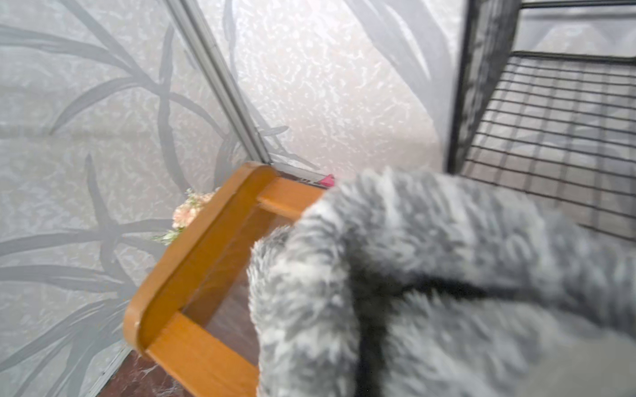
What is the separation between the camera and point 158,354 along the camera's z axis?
13.3 cm

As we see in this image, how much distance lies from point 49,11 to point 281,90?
0.296 m

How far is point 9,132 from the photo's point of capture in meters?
0.355

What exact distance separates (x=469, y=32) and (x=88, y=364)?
658 millimetres

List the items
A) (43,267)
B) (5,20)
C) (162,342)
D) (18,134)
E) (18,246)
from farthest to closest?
(43,267)
(18,246)
(18,134)
(5,20)
(162,342)

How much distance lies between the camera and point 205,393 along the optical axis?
0.120 metres

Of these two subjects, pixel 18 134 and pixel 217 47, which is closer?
pixel 18 134

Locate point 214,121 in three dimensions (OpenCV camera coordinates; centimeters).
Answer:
(-19.6, -13.6, 57.6)

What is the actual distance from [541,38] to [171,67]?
48.8 cm

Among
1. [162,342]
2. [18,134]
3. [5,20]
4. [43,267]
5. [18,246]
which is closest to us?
[162,342]

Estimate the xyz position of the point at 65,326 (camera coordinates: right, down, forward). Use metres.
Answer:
(-0.380, 0.180, 0.457)

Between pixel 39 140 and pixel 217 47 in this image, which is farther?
pixel 217 47

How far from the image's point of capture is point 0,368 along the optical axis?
1.329ft

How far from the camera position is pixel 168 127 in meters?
0.507

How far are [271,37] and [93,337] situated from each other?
522mm

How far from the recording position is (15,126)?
0.358m

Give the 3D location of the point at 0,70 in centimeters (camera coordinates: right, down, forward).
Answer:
(-35.3, -13.3, 33.7)

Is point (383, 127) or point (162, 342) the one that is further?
point (383, 127)

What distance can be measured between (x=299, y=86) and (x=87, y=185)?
33.5 cm

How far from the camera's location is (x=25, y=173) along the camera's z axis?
0.376 metres

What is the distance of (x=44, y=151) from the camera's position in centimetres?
38.5

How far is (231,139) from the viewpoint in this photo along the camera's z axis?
61.6 cm

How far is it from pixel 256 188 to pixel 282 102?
0.382 metres
